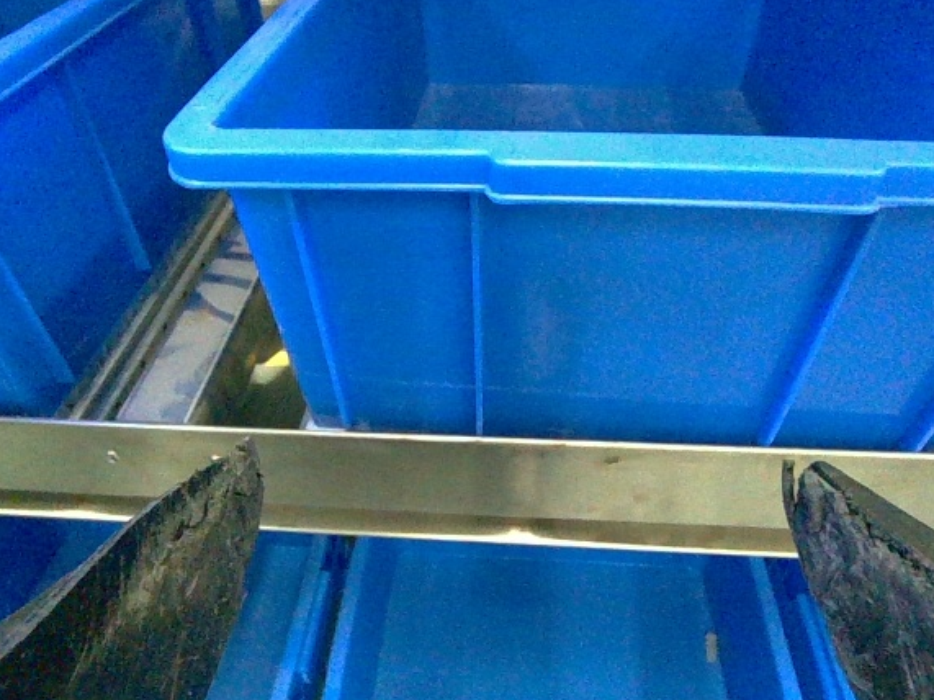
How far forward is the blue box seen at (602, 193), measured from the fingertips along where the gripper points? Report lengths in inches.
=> 5 inches.
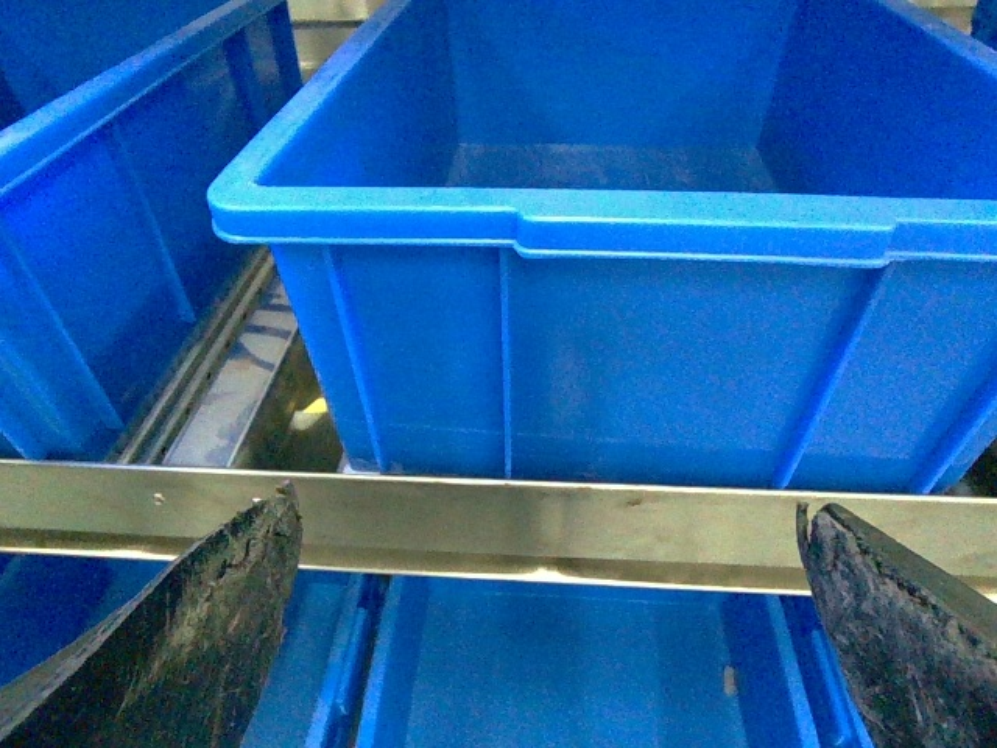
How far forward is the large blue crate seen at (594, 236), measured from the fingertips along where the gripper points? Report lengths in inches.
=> 5 inches.
